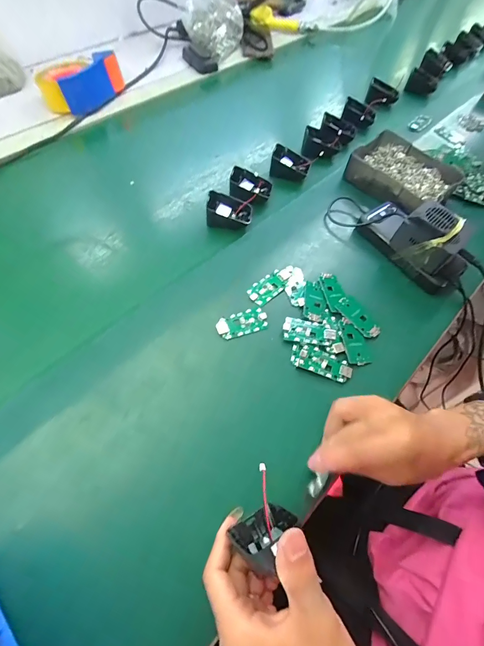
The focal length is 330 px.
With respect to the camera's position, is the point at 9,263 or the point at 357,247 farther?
the point at 9,263

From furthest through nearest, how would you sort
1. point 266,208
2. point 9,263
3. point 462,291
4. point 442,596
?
point 9,263
point 266,208
point 462,291
point 442,596

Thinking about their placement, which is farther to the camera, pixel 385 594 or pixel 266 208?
pixel 266 208

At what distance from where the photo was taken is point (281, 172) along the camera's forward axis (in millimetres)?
565

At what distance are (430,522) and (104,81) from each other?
2.907 ft

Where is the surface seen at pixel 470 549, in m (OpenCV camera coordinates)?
(0.241, 0.239, 0.348)

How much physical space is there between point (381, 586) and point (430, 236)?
0.414m

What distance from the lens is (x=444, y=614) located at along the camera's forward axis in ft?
1.069

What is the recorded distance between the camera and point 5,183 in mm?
568

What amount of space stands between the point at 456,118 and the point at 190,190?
60.1cm

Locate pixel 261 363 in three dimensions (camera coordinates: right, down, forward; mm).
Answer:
(25, 50, 413)

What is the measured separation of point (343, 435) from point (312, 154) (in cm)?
52.3

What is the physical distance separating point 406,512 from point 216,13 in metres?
1.074

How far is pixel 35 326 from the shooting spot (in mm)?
640

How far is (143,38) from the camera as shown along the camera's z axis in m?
0.812

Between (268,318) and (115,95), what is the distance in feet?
1.948

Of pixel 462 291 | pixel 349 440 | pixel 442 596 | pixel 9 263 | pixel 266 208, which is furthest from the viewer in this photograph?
pixel 9 263

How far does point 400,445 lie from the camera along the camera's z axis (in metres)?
0.276

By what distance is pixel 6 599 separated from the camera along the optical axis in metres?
0.276

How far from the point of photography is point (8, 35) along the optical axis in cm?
95.0

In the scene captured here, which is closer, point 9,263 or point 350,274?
point 350,274

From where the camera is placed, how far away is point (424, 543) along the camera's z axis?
37.7 cm

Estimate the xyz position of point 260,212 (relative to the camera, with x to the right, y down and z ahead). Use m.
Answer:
(0.029, -0.175, 0.523)
